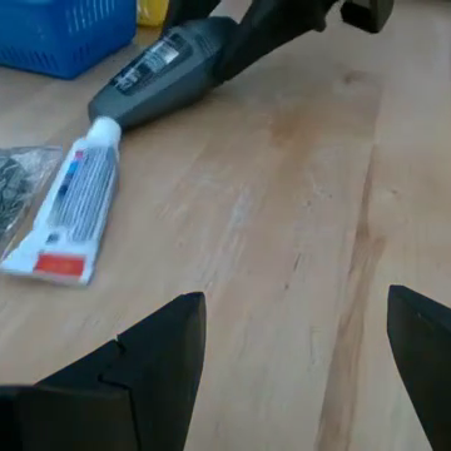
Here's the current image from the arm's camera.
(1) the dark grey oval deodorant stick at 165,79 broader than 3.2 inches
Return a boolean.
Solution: False
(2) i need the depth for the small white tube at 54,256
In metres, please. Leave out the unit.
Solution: 0.183
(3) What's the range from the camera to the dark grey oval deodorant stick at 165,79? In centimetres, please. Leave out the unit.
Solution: 24.6
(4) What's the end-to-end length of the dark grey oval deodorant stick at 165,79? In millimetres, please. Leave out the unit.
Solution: 102
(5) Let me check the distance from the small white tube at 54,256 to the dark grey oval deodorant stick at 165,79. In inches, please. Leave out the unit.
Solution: 5.0
